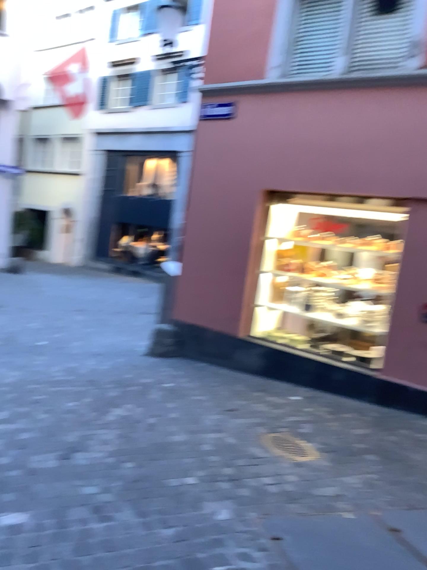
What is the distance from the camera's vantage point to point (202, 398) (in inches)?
179

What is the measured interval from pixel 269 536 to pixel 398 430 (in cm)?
232

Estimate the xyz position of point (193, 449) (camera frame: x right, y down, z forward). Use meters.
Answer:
(-0.13, 1.17, 3.29)

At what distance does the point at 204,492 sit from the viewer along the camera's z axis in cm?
269

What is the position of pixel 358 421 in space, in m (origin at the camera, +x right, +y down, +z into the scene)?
(1.32, 1.29, 4.34)

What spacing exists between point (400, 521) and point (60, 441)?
2.15 meters

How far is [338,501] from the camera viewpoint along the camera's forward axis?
2.77 metres

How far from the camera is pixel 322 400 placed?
4.91m

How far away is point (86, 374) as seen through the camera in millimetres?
4949

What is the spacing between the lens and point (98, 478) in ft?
8.93

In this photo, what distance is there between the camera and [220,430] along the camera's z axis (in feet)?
12.3

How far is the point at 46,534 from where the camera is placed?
7.08 ft

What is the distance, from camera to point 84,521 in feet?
7.49

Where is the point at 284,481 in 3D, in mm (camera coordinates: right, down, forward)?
(444, 1246, 2947)
